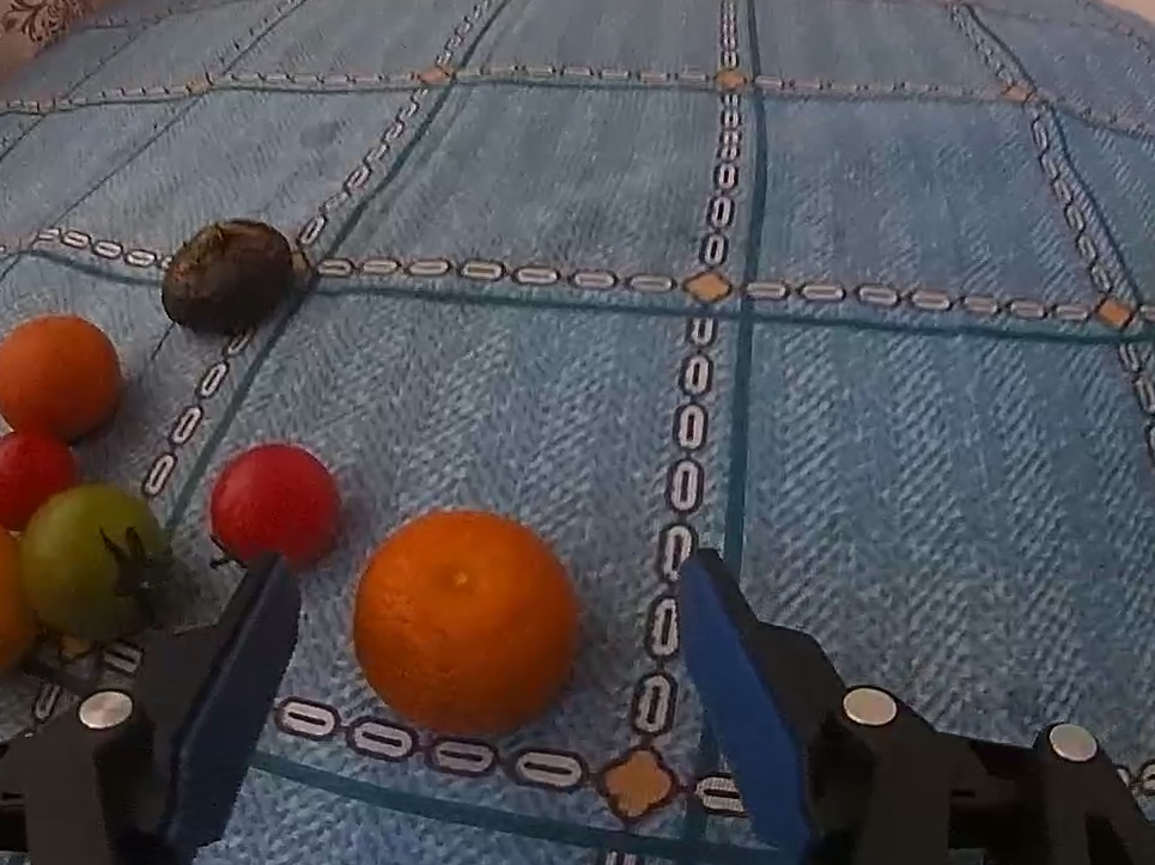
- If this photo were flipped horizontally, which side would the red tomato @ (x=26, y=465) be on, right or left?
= right
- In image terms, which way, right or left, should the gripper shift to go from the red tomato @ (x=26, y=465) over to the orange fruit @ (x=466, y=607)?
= right
